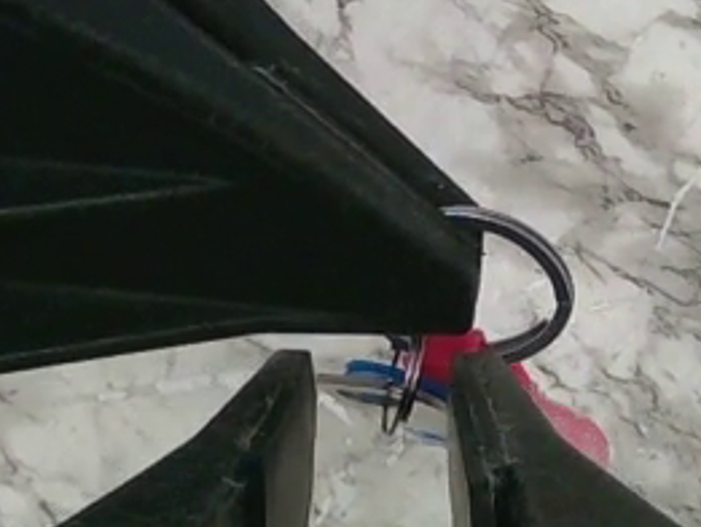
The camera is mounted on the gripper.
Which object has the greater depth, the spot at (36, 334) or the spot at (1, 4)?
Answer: The farther one is the spot at (36, 334).
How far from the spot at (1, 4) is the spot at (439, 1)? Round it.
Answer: Roughly 33 centimeters in a straight line.
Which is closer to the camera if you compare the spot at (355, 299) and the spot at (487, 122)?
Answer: The spot at (355, 299) sits closer.
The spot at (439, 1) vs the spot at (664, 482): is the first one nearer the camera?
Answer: No
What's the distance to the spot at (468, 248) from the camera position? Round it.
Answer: Its depth is about 14 centimeters.
